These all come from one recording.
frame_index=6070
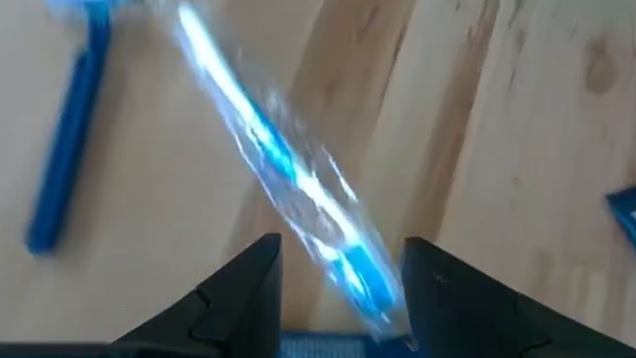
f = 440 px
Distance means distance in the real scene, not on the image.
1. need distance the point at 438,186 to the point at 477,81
2.4 inches
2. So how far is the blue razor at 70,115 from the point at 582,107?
9.8 inches
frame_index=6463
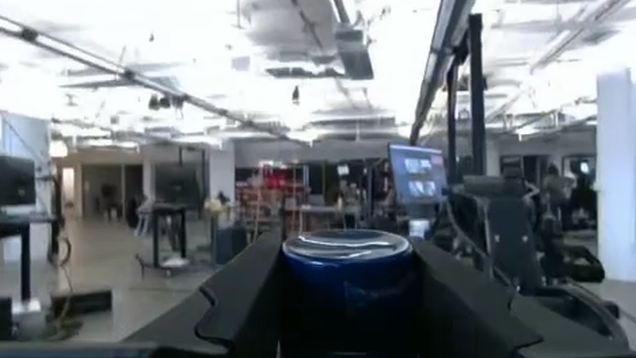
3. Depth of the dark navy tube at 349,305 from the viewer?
3.4 inches
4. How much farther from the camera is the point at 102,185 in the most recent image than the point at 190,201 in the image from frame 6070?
225.2 inches
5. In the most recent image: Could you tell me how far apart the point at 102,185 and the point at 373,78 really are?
153.1 inches
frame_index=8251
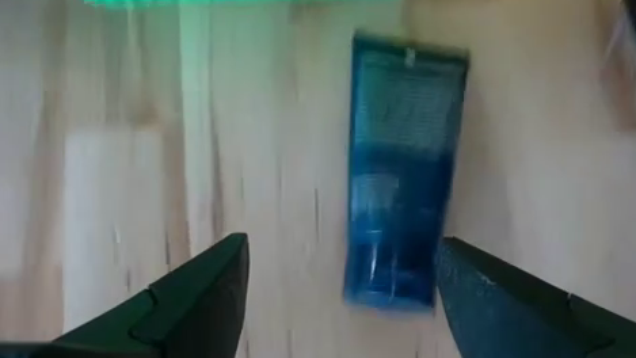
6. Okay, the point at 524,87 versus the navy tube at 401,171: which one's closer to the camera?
The navy tube at 401,171
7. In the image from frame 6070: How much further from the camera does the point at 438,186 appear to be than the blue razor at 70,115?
1.1 inches
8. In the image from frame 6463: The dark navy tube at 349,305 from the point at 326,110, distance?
240.0 inches
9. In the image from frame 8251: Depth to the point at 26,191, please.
6.0 inches
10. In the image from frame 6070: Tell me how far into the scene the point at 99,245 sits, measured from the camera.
6.8 inches
